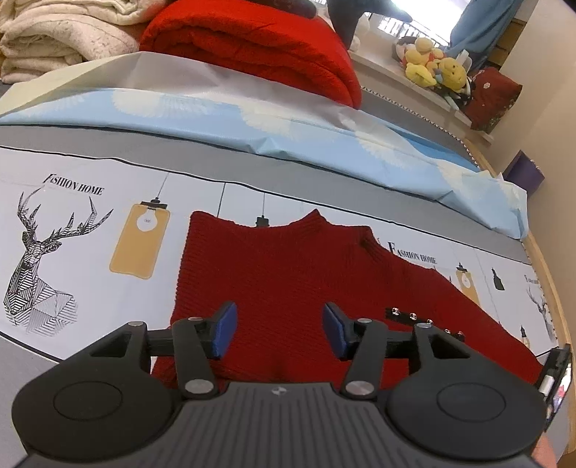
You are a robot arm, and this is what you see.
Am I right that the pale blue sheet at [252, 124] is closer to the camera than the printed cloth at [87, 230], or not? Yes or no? No.
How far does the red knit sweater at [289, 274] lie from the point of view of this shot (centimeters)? 33.9
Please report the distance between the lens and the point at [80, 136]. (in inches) 14.9
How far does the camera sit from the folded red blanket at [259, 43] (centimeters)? 46.2
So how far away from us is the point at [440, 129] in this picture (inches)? 43.6
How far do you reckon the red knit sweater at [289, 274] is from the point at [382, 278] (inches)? 5.9
